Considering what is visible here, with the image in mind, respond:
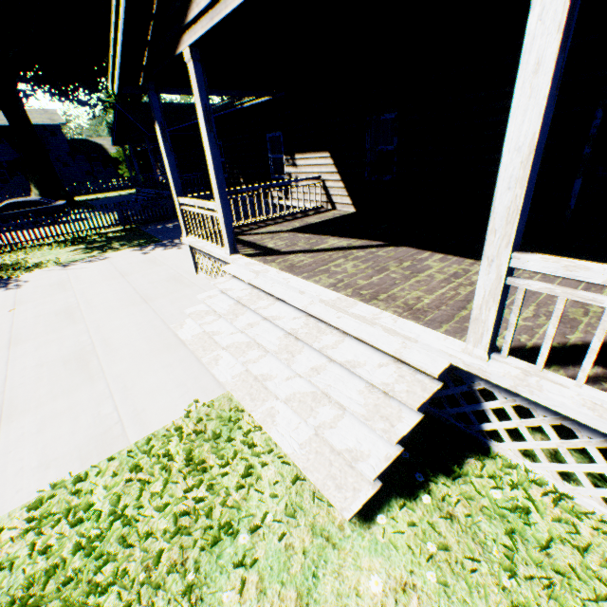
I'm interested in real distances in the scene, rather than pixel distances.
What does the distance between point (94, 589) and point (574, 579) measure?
141 inches

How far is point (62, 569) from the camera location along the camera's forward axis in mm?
2445

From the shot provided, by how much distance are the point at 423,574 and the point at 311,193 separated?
10691 millimetres

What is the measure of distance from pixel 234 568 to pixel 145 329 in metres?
4.69

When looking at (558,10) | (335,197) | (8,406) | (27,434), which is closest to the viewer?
(558,10)

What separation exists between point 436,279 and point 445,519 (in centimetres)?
312

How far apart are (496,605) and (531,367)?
172 cm

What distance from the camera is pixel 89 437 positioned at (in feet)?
12.1

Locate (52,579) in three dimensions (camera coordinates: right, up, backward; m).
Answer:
(-2.02, -2.22, -2.45)

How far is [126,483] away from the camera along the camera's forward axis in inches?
123

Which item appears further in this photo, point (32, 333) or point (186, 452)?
point (32, 333)

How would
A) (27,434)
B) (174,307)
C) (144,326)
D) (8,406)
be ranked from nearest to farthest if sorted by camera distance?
(27,434) < (8,406) < (144,326) < (174,307)

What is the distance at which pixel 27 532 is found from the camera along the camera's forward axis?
2.76m

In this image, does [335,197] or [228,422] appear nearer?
[228,422]

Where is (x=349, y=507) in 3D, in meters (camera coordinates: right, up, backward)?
(0.39, -1.74, -2.58)

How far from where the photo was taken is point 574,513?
252cm

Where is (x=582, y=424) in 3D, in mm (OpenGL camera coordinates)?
(2227, -964, -2420)

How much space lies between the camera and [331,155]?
9.74 metres

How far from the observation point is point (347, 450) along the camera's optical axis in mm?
2838

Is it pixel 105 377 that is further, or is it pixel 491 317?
pixel 105 377

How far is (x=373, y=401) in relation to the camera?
3090mm

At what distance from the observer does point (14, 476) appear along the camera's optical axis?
3.30 meters

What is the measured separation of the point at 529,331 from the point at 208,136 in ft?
18.5
